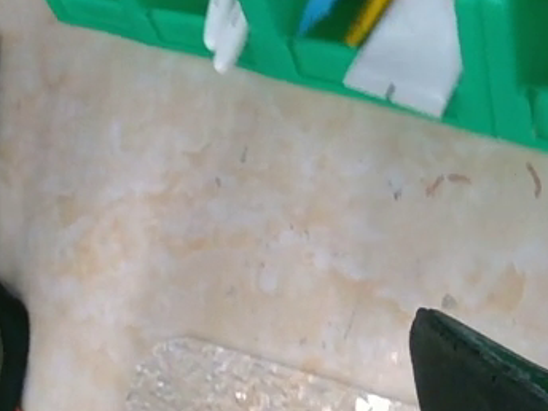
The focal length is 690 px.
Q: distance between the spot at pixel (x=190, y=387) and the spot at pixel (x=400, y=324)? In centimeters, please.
Roughly 15.2 cm.
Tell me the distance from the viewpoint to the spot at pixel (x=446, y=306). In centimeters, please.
Roughly 31.9 cm from the viewpoint.
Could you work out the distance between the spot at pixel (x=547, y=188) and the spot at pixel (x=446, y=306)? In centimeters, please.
Roughly 6.8 cm in a straight line.
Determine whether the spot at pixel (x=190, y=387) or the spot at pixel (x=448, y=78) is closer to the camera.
The spot at pixel (x=448, y=78).
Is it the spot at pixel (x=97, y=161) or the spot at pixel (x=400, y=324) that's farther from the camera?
It would be the spot at pixel (x=97, y=161).
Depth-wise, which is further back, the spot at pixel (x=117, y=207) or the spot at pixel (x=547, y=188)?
The spot at pixel (x=117, y=207) is further.
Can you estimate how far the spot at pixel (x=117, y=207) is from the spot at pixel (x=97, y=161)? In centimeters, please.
4.6 cm or so.
